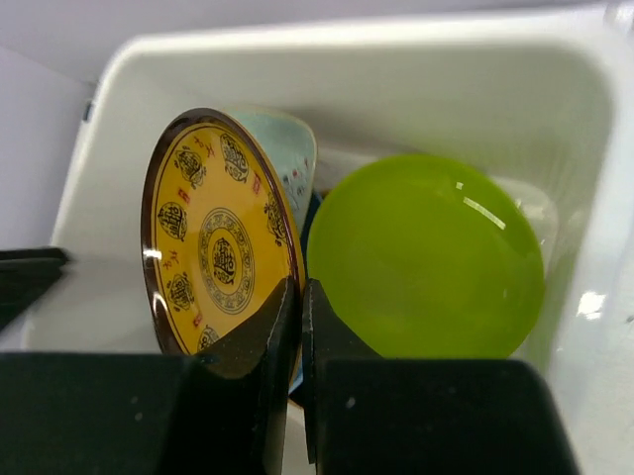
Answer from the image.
1. The point at (x=145, y=220) vs the point at (x=72, y=173): is the first one farther from the camera?
(a) Yes
(b) No
(b) No
2. What distance is there between the point at (x=28, y=199) and the point at (x=145, y=220)?
(a) 40.9 cm
(b) 59.1 cm
(c) 123.3 cm
(d) 85.4 cm
(b) 59.1 cm
3. Camera distance of the point at (x=92, y=295)?
(a) 59.1 cm
(b) 107.0 cm
(c) 32.6 cm
(d) 193.9 cm
(c) 32.6 cm
